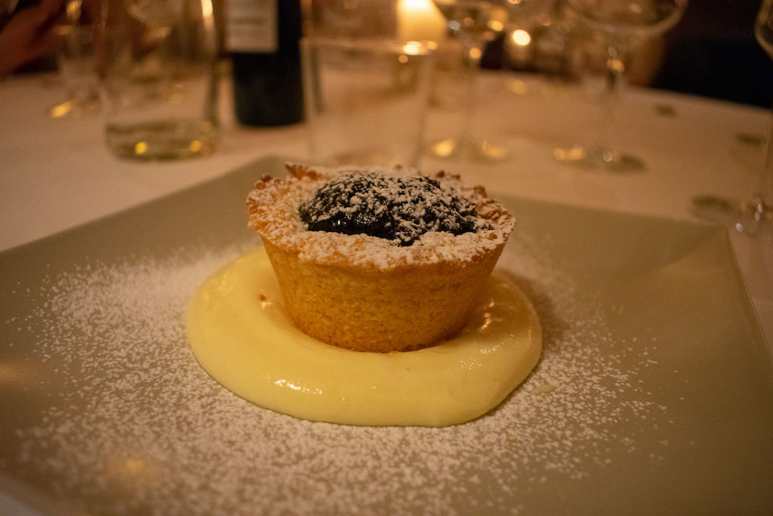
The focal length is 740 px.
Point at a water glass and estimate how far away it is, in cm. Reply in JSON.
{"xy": [365, 100], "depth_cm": 45.7}
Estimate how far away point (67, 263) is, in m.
0.297
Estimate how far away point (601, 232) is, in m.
0.347
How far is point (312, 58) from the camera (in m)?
0.444
